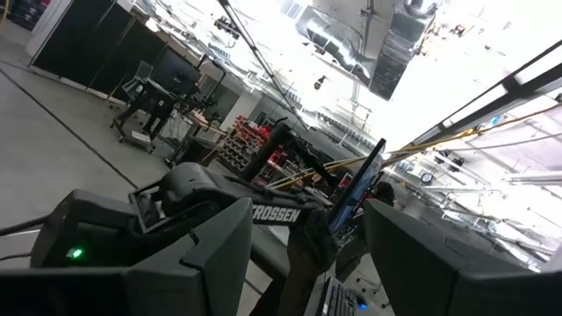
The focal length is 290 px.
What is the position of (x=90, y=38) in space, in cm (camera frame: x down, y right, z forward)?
(-194.7, -307.5, 447.4)

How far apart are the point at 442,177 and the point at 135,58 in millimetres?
5602

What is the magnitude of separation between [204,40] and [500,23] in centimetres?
427.3

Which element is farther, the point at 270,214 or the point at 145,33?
the point at 145,33

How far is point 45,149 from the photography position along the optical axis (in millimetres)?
2616

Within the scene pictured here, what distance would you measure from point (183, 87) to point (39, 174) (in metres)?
2.378

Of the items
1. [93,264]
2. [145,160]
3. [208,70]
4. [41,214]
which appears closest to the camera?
[93,264]

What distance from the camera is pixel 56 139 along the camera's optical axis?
9.569ft

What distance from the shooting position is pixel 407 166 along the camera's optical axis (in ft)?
16.053

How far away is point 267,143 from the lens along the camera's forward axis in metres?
1.049

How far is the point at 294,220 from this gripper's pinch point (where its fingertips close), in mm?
295

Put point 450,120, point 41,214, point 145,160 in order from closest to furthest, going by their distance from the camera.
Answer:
point 41,214 → point 450,120 → point 145,160

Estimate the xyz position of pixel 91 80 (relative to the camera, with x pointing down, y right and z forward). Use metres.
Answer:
(-1.336, -3.188, 4.686)

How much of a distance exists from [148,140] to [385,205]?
4.566 m

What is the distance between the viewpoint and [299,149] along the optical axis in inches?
43.14

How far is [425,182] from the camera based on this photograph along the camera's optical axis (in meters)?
4.814

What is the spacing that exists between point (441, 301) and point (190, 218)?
0.250m

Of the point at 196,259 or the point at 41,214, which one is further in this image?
the point at 41,214

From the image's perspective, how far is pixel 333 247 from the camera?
456 mm

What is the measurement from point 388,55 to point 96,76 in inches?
179.80

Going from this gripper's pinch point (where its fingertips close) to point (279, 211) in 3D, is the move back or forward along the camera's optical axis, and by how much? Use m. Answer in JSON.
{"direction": "forward", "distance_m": 0.262}

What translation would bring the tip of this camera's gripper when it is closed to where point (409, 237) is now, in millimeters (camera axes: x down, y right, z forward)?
(1, 23, -36)

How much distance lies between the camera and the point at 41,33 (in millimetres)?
4225

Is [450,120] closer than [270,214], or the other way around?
[270,214]

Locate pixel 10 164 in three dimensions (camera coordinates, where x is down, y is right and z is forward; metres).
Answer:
(0.030, -2.091, 2.156)

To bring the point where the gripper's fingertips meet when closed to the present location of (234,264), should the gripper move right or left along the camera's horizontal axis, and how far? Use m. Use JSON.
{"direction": "left", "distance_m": 0.024}

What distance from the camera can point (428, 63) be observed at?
9.939 ft
